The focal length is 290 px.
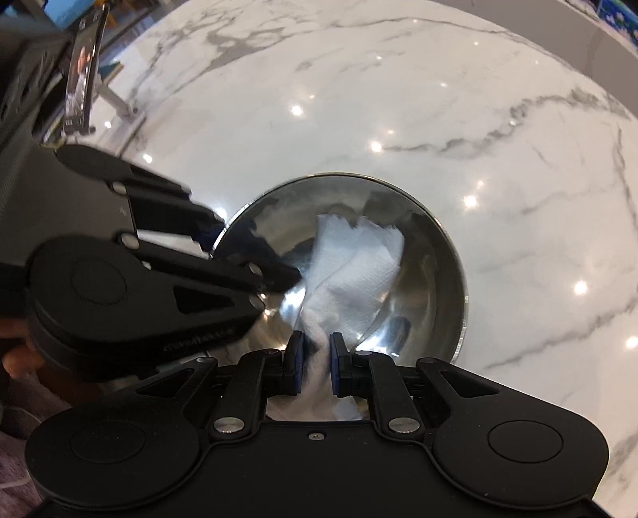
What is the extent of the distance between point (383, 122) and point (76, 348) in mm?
263

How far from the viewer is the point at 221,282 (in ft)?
0.369

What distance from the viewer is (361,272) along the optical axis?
0.471 feet

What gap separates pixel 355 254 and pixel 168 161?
23.4 cm

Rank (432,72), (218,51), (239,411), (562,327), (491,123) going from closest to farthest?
(239,411) → (562,327) → (491,123) → (432,72) → (218,51)

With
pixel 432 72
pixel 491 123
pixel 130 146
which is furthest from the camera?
pixel 130 146

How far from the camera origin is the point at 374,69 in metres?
0.259

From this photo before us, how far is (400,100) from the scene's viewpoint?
0.792 feet

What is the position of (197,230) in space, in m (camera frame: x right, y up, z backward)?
(-0.063, 0.020, -0.147)

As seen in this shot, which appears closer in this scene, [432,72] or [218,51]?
[432,72]

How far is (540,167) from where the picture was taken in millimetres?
201

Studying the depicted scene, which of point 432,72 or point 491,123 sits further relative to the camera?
point 432,72

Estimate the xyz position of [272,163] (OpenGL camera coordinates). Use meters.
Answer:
(-0.037, 0.089, -0.242)

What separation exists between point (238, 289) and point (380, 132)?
190 millimetres

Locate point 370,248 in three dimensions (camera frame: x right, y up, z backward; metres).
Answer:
(0.026, 0.010, -0.146)

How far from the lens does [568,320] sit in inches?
6.46

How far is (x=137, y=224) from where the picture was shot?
125mm

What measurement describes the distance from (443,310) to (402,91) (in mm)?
224

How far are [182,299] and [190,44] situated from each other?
0.483 m

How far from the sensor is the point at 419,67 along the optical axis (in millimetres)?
253

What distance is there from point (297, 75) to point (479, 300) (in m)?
0.279

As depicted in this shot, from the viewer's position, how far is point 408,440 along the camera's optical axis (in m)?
0.051

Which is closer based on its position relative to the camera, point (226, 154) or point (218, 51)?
point (226, 154)
